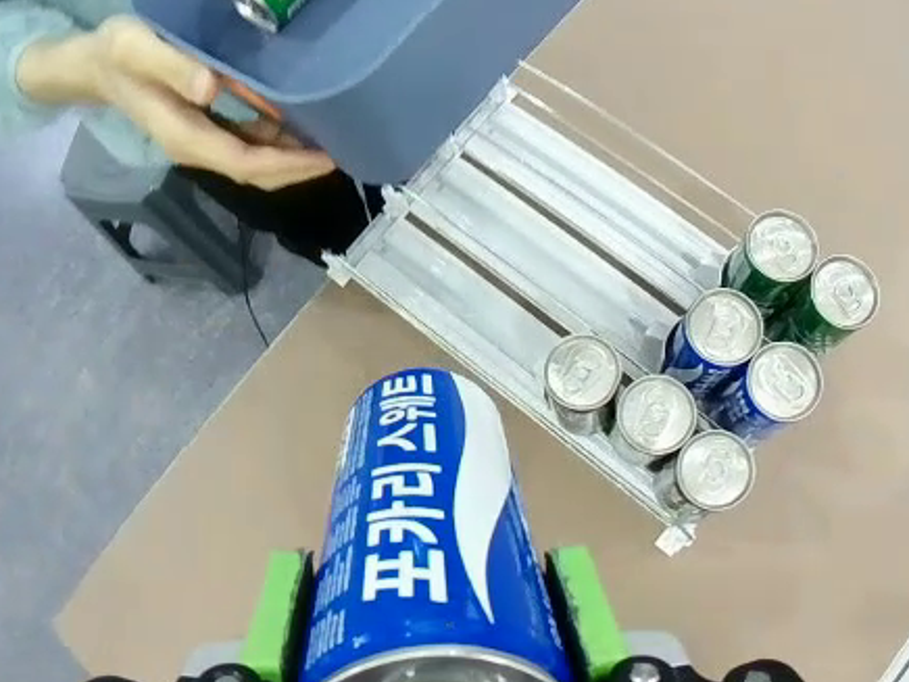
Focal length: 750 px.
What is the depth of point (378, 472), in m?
0.16
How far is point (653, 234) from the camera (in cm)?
62.0
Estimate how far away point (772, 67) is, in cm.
64.5
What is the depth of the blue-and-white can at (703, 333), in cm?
48.1
